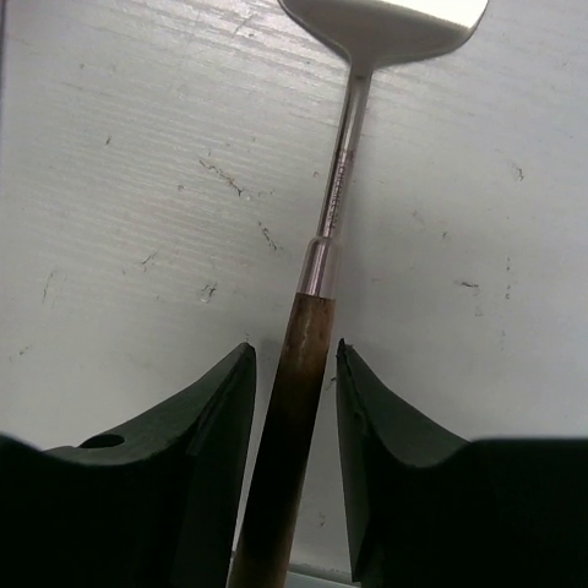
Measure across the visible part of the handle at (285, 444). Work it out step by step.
Actual span ≈ 1.2 cm
Endpoints: (261, 439), (309, 449)
Span in pixels = √((309 − 261)² + (449 − 439)²) = 49 px
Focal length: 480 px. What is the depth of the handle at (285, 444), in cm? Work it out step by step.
Distance = focal length × actual span ÷ span in pixels = 480 × 1.2 ÷ 49 = 11.8 cm
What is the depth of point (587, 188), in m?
0.14
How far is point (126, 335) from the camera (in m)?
0.16
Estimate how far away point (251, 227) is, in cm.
14.9
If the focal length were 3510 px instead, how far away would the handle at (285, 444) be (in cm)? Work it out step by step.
Distance = focal length × actual span ÷ span in pixels = 3510 × 1.2 ÷ 49 = 86.0 cm
